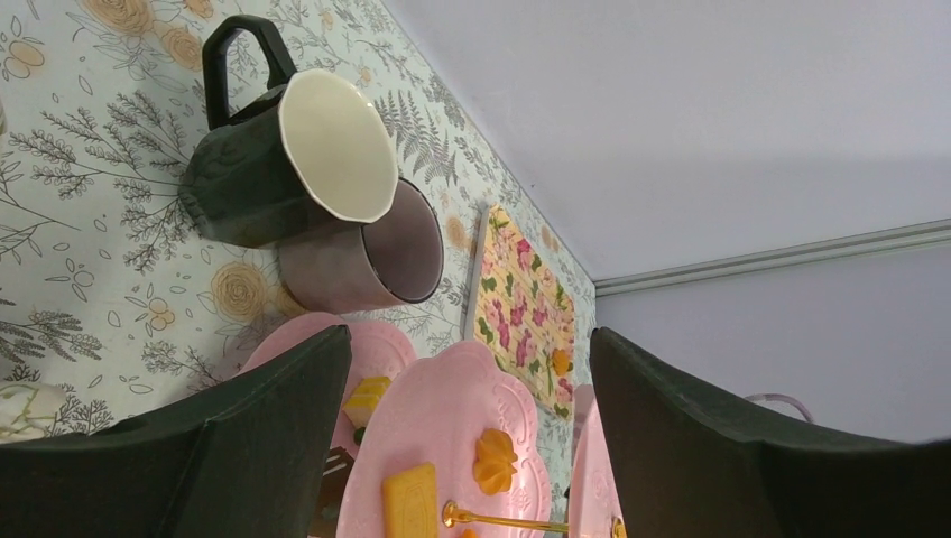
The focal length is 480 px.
Q: What forward advance puts the fingertips level with the orange sweet near column 494, row 470 in meters? Return JSON.
A: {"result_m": 0.022}
Q: Sideways adjustment for the orange sweet near column 494, row 470 in meters? Return JSON. Use signs: + is right.
A: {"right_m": 0.013}
